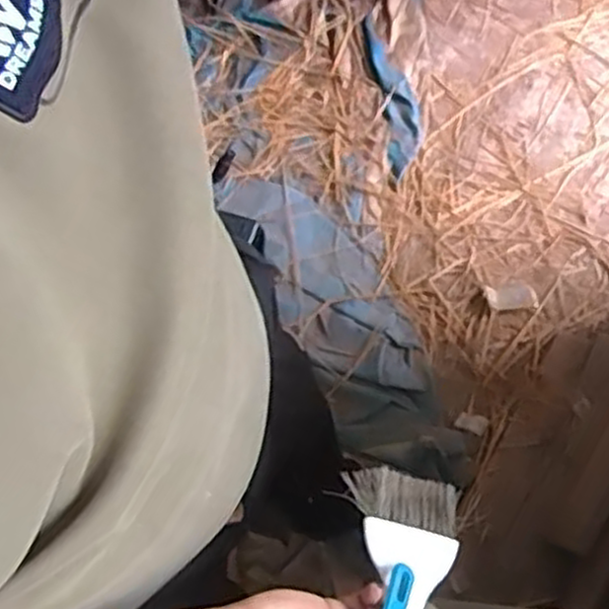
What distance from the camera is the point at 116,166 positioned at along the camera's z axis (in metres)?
0.315

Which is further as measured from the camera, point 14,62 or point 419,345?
point 419,345

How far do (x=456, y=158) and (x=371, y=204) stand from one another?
0.787 feet

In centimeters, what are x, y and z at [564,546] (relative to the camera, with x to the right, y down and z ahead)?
(43.2, 40.3, 120.9)

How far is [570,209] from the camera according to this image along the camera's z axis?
65.70 inches

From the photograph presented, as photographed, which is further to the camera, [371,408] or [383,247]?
[383,247]

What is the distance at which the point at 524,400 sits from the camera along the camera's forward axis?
1.433m

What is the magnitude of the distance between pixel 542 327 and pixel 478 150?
48.3 centimetres

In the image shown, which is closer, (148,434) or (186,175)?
(186,175)

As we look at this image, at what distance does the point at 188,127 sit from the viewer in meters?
0.311

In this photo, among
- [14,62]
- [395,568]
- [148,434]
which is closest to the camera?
[14,62]

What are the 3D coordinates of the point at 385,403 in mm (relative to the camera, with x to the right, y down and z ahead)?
(158, 192, 1466)

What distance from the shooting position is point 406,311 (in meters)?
1.589

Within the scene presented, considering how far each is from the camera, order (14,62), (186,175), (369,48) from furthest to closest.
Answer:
1. (369,48)
2. (186,175)
3. (14,62)

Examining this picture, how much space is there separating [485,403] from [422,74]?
0.896 m

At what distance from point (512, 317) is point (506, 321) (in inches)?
0.68

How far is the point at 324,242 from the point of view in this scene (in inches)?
67.22

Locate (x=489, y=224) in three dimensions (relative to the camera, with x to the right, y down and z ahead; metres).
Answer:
(0.411, -0.176, 1.680)

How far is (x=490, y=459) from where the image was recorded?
1373mm

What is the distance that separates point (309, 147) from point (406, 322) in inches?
20.55

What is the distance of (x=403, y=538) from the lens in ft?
1.717

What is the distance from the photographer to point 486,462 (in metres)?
1.370

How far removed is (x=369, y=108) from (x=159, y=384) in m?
1.625
